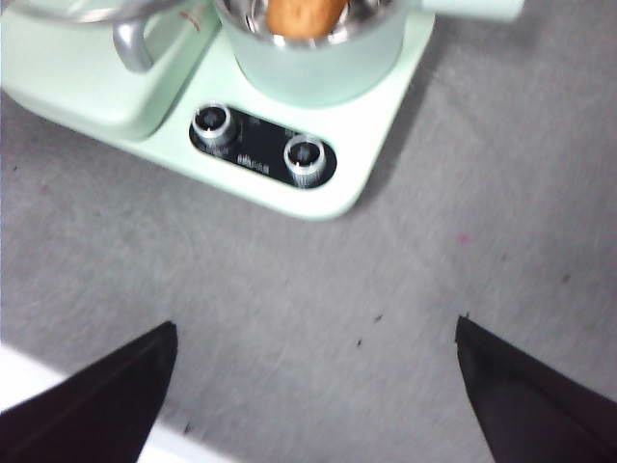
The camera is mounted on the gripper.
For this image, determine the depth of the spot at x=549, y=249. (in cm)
38.2
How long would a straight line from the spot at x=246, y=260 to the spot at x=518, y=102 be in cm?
30.2
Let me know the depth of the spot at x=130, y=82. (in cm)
35.8
